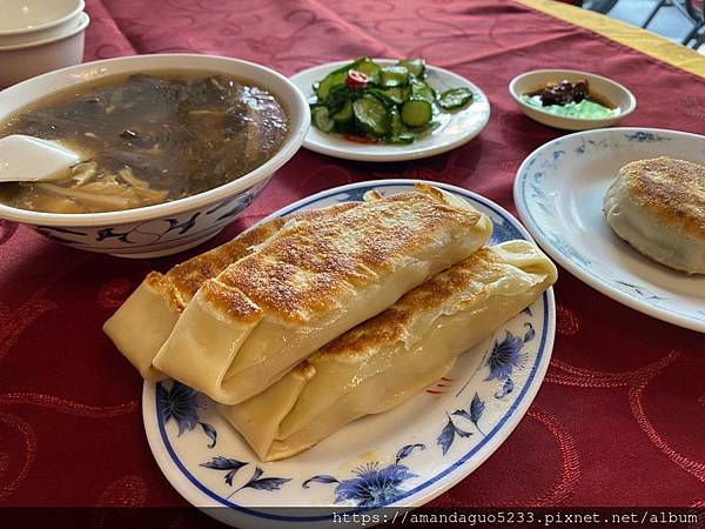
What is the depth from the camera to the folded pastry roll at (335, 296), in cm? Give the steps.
Opposite edges: (168, 375), (448, 193)
True size across the view ≈ 13.4 cm
Apparent size = √((448 - 168)² + (375 - 193)²) = 334 px
Focal length ≈ 590 px
Distance = focal length · true size / apparent size = 590 · 13.4 / 334 = 23.7 cm
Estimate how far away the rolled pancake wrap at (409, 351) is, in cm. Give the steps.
Opposite edges: (247, 445), (547, 260)
True size across the view ≈ 14.6 cm
Apparent size = √((547 - 247)² + (445 - 260)²) = 352 px
Distance = focal length · true size / apparent size = 590 · 14.6 / 352 = 24.5 cm
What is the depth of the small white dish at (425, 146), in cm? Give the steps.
Opposite edges: (304, 97), (488, 99)
True size across the view ≈ 14.2 cm
Apparent size = √((488 - 304)² + (99 - 97)²) = 184 px
Distance = focal length · true size / apparent size = 590 · 14.2 / 184 = 45.5 cm
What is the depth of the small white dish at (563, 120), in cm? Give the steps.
Opposite edges: (513, 100), (636, 100)
True size across the view ≈ 10.5 cm
Apparent size = 636 - 513 = 123 px
Distance = focal length · true size / apparent size = 590 · 10.5 / 123 = 50.4 cm
